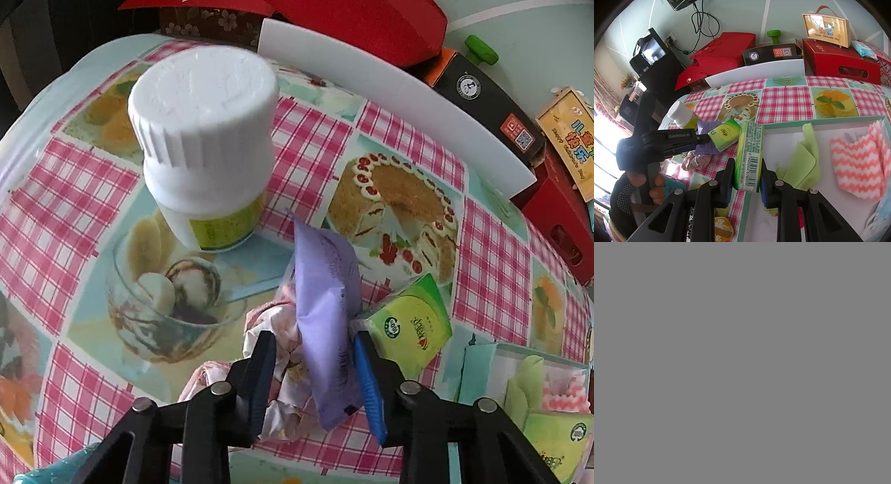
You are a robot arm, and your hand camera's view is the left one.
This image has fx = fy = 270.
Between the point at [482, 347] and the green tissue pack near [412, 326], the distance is 7.7 centimeters.
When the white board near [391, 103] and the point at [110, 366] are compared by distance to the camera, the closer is the point at [110, 366].
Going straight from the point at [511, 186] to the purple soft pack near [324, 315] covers 34.4 centimeters.
